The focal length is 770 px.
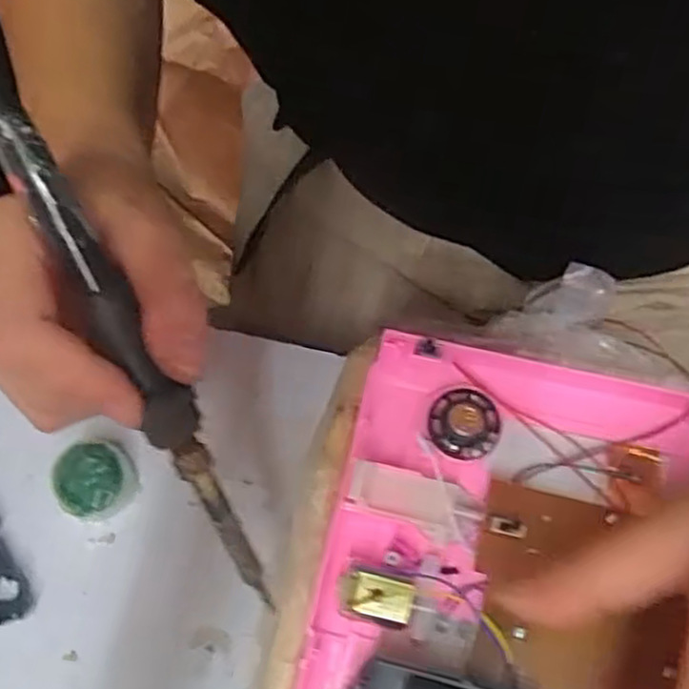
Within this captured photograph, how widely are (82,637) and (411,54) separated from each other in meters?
0.344

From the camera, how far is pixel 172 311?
0.788ft

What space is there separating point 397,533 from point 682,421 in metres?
0.118

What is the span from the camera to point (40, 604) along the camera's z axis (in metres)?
0.313

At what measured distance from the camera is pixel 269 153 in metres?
0.480

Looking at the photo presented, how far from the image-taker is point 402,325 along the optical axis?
0.440 meters

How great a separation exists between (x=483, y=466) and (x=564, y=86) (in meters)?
0.230

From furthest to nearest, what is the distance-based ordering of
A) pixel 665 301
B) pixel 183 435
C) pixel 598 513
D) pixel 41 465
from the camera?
pixel 665 301, pixel 41 465, pixel 598 513, pixel 183 435

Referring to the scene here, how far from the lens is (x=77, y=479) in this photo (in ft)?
1.042

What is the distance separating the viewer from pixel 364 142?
0.454m

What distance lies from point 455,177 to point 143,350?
0.262 m

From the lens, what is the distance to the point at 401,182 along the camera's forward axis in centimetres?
45.7

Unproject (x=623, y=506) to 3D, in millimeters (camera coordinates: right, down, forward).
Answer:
(104, 61, 290)

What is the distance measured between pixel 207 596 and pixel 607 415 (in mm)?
178

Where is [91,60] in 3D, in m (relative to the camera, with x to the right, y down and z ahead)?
(-0.111, -0.124, 0.335)

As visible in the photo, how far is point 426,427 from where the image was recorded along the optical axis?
0.302 m

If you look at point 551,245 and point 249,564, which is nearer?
point 249,564

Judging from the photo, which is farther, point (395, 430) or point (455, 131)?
point (455, 131)

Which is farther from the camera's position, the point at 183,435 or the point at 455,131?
the point at 455,131

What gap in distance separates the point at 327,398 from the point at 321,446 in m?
0.042

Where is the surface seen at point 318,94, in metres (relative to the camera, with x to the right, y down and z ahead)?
(-0.015, -0.143, 0.447)

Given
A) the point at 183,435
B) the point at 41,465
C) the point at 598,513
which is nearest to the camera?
the point at 183,435

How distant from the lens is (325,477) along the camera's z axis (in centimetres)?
29.0
